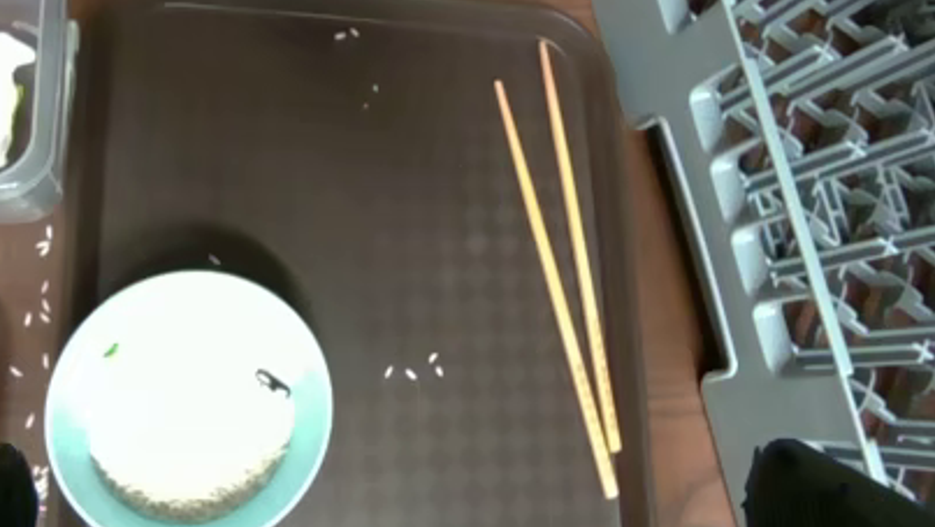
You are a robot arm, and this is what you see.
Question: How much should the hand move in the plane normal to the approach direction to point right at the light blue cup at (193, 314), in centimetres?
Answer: left 9.4, down 12.6

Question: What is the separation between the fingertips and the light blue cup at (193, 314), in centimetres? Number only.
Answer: 27.6

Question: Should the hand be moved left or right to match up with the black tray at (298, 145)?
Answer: left

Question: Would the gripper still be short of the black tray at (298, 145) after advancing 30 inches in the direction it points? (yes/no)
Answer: No.

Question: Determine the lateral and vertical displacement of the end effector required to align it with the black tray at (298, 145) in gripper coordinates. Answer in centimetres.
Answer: left 5.1, down 7.3

